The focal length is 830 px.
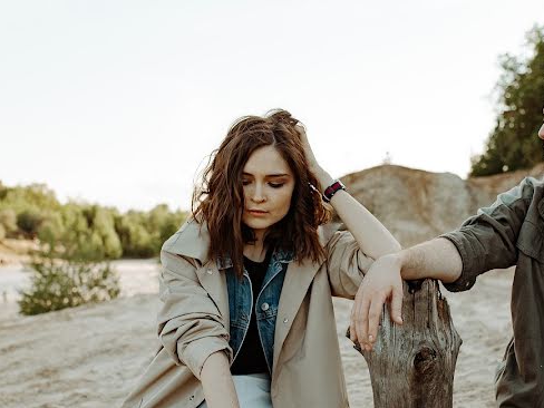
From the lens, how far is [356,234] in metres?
2.93

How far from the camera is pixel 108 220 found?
2238 cm

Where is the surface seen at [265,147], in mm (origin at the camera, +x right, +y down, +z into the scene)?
(-21, -195, 2894)

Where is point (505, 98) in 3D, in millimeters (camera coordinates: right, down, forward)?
(5024, -2264, 17722)

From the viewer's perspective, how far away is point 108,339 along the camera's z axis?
828 cm

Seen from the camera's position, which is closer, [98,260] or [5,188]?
[98,260]

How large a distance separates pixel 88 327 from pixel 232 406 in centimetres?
671

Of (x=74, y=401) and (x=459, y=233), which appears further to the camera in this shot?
(x=74, y=401)

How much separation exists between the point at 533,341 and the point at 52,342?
256 inches

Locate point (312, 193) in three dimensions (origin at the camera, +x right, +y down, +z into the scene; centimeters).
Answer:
(15, -4, 302)

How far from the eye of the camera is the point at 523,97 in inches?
670

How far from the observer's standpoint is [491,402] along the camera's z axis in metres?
5.25

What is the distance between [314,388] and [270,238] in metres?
0.59

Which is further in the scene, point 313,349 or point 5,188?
point 5,188

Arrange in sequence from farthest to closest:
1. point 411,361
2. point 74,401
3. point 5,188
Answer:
point 5,188 > point 74,401 > point 411,361

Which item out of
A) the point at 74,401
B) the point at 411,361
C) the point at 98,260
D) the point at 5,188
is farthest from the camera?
the point at 5,188

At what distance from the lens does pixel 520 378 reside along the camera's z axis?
286cm

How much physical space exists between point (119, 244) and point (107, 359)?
46.4 ft

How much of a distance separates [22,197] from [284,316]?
79.7ft

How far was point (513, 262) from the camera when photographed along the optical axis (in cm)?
304

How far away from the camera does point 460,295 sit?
370 inches

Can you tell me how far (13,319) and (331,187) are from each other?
8726 millimetres

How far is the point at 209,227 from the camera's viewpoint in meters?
2.93
